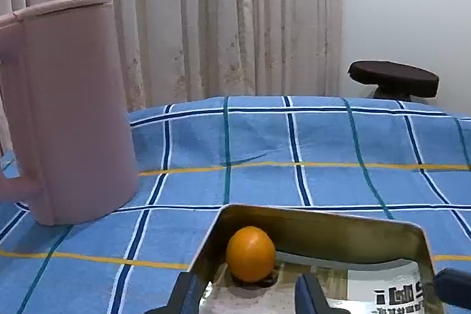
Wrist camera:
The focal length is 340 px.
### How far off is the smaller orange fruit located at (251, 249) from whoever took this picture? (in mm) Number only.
226

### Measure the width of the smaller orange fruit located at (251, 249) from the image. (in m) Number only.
0.034

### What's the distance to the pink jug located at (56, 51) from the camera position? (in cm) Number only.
23.5

